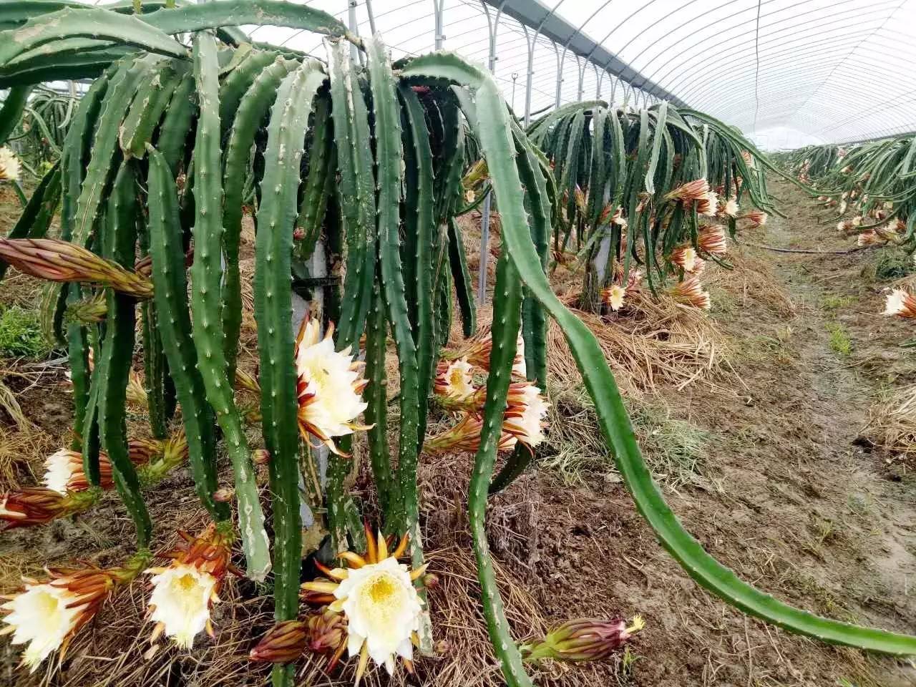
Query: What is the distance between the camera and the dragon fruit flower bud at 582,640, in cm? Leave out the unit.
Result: 115.4
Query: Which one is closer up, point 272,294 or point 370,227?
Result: point 272,294
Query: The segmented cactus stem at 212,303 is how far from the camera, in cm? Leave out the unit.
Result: 104.6
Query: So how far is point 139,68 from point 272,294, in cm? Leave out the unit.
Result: 60.9
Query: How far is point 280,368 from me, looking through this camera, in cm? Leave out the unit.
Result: 103.3
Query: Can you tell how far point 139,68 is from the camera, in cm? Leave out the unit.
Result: 124.0
